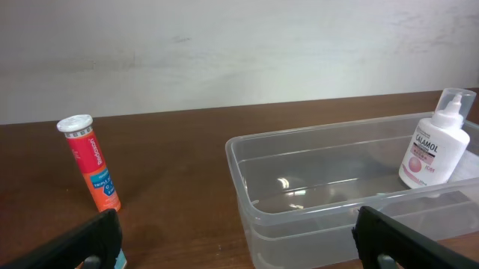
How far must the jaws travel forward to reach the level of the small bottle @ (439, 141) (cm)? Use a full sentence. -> In the gripper's forward direction, the gap from the tips to the small bottle @ (439, 141) measures 19.9cm.
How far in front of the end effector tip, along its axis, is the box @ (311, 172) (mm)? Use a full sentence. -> Along the tool axis, the box @ (311, 172) sits beyond the tool tip by 216mm.
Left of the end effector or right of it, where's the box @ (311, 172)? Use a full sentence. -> From the hand's current position, the box @ (311, 172) is to the right.
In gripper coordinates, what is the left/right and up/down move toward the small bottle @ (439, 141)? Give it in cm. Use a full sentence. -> In the end effector's frame, pointing the fingers straight at the small bottle @ (439, 141) calls for a shift of 25.1cm to the right and 6.9cm down.
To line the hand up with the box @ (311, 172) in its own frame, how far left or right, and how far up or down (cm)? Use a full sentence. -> To line the gripper up with the box @ (311, 172) in its own frame, it should move 10.0cm to the right and 12.7cm down.
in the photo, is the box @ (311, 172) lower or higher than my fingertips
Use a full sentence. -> The box @ (311, 172) is higher in the photo.
